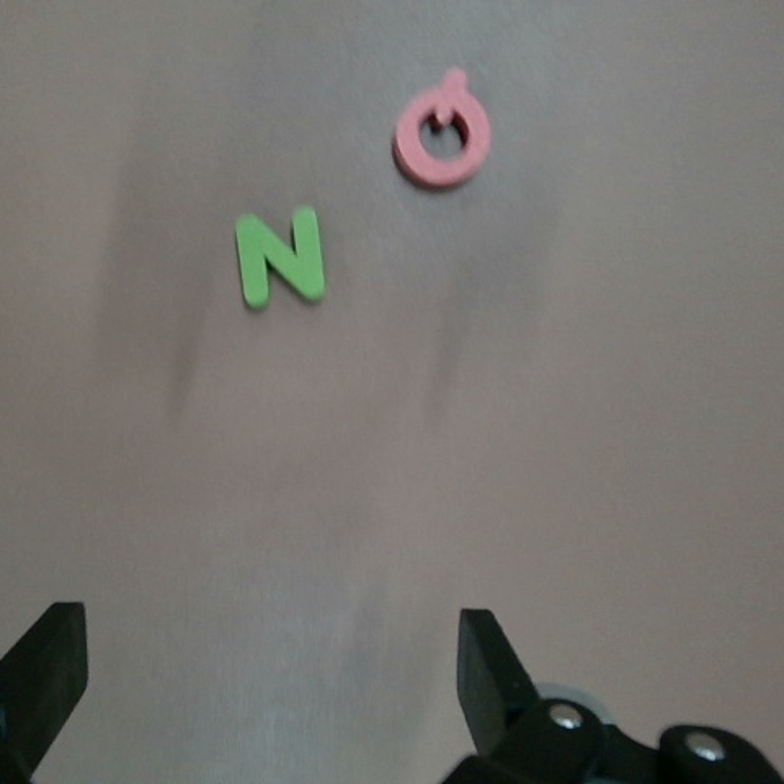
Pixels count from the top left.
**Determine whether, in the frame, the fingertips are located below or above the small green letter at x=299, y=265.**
below

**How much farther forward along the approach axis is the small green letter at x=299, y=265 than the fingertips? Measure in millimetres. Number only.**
73

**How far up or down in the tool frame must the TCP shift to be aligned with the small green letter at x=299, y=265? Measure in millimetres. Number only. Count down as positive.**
-104

